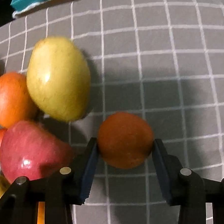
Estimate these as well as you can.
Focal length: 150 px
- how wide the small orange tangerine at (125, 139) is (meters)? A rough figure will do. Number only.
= 0.04
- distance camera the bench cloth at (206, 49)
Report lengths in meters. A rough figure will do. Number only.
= 0.15
